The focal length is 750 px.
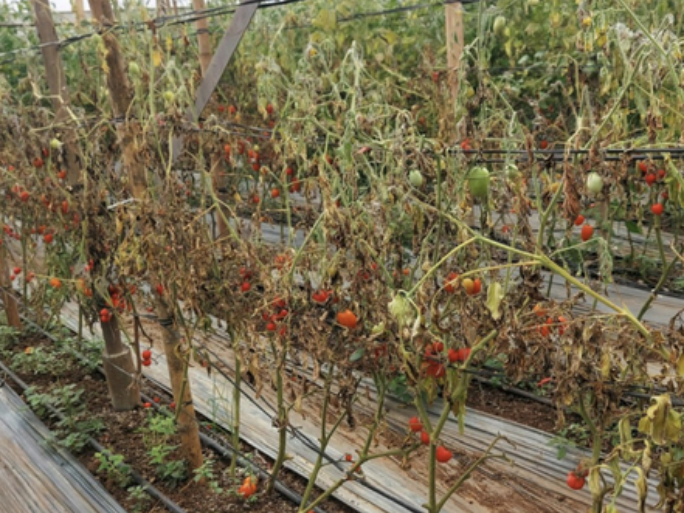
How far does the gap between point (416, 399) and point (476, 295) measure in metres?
0.27

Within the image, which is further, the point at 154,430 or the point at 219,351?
the point at 219,351

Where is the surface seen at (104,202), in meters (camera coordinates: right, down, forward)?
(-0.74, -0.17, 2.45)

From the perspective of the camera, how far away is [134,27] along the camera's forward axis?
97.8 inches

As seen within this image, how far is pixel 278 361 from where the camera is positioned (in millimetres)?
1889

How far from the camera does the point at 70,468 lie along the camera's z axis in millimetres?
2527

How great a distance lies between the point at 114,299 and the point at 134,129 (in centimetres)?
67

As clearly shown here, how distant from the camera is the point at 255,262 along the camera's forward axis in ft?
6.66

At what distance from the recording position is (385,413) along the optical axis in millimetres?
2474

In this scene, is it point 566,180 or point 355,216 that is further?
point 355,216

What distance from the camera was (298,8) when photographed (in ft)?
16.6

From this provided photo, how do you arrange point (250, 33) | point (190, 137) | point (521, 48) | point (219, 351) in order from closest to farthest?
1. point (190, 137)
2. point (219, 351)
3. point (521, 48)
4. point (250, 33)

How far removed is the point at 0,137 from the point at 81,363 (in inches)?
44.0

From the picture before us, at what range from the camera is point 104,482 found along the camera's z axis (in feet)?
8.06

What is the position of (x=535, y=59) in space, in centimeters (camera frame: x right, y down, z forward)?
(105, -106, 397)

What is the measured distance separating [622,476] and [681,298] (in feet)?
7.34

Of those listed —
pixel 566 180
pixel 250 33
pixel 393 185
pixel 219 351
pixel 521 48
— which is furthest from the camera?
pixel 250 33

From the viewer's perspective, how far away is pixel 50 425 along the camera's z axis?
2.84m

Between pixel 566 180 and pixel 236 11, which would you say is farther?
pixel 236 11

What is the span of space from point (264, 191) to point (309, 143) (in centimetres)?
73

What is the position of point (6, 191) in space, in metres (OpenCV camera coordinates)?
(-1.49, -0.29, 3.50)

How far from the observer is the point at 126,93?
2301mm

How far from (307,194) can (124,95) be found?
2.17 ft
